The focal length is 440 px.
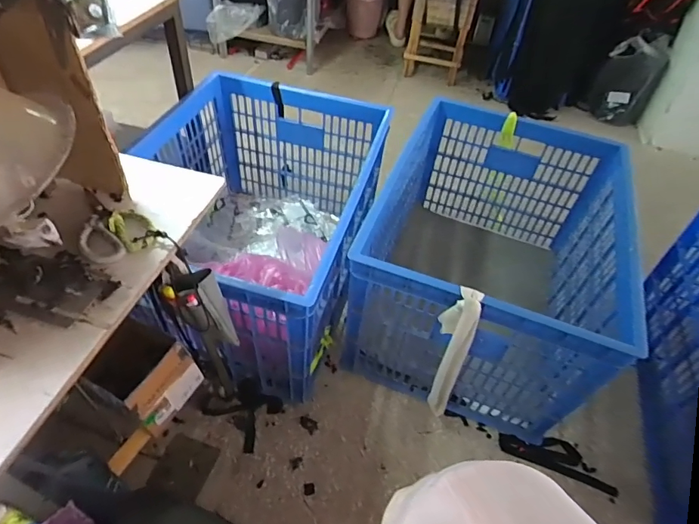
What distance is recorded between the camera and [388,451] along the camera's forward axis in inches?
45.92

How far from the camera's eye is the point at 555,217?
62.64 inches

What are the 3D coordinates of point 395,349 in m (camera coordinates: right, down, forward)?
(0.123, 0.232, 1.178)

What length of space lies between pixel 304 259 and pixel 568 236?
93.5 cm

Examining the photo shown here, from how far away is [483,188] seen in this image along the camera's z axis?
5.296 ft

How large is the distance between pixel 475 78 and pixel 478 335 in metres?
1.793

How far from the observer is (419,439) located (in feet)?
3.922

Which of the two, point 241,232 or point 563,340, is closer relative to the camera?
point 563,340

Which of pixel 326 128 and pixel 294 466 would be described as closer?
pixel 294 466

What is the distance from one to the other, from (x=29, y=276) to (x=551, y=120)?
92.98 inches

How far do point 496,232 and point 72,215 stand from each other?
1399mm

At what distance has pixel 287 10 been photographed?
220.5 centimetres

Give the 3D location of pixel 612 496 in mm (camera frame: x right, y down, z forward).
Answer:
(663, 592, 1116)

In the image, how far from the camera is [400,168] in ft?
4.185

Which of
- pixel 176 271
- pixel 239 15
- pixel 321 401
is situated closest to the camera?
pixel 176 271

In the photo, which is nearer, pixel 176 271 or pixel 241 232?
pixel 176 271

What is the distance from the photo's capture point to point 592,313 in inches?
45.70

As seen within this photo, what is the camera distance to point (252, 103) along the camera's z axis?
148.5 cm

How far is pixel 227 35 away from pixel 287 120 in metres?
1.156

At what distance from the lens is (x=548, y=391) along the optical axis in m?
1.064

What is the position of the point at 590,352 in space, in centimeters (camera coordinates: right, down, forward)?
(49.1, 18.4, 90.1)

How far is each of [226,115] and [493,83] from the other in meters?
1.506

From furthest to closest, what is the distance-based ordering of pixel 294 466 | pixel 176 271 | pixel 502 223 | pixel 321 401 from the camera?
pixel 502 223
pixel 321 401
pixel 294 466
pixel 176 271
